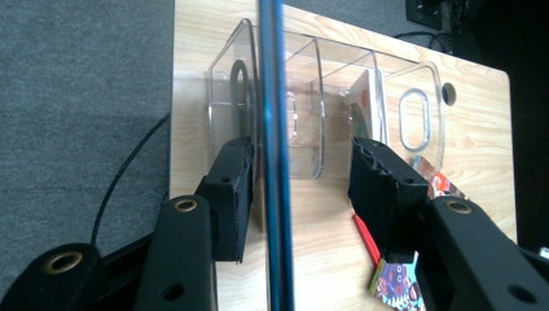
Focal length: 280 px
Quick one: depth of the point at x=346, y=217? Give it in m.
0.446 metres
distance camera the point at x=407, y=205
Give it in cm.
7.6 centimetres
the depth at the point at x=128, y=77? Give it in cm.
89.6 centimetres
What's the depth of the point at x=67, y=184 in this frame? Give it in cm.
80.8 centimetres
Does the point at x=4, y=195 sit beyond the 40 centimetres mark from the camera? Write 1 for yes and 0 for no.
1
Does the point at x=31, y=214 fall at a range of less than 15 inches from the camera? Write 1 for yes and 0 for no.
0
